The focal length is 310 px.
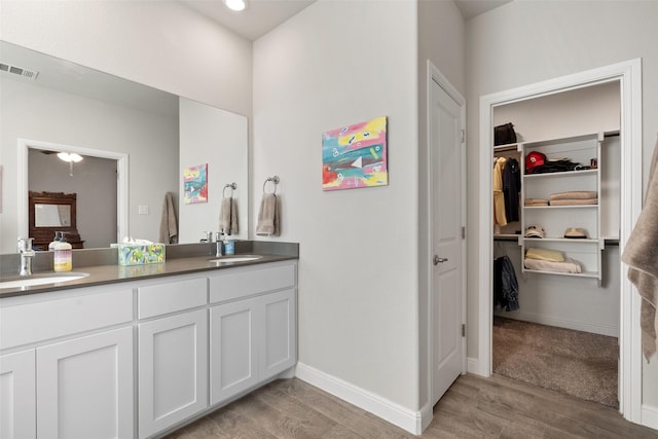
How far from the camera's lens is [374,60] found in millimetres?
1845

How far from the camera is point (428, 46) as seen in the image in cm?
177

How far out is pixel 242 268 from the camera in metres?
1.89

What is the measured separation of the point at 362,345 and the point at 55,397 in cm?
146

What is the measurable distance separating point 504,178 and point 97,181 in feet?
11.9

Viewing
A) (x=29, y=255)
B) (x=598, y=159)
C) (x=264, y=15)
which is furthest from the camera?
(x=598, y=159)

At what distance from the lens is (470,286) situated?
232 centimetres

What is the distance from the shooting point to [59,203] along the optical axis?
5.53 feet

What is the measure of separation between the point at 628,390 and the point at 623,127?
148cm

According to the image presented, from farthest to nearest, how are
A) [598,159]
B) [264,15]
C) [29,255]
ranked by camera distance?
[598,159] > [264,15] > [29,255]

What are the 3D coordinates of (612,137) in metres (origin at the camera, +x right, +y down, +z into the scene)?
(2.74, -0.79, 2.98)

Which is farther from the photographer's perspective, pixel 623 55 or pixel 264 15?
pixel 264 15

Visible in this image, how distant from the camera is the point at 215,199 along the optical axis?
95.3 inches

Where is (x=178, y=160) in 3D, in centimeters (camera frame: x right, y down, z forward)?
(-109, -42, 223)

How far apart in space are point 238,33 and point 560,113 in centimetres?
331

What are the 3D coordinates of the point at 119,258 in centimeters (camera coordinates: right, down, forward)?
(-124, 23, 183)

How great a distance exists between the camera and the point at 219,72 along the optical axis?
7.73 feet

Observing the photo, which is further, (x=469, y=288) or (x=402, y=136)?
(x=469, y=288)

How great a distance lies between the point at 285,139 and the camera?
2.34 m

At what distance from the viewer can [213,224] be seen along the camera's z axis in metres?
2.42

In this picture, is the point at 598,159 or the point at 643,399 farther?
the point at 598,159

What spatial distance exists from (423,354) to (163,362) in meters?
1.36

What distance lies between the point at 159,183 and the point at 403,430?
2140mm
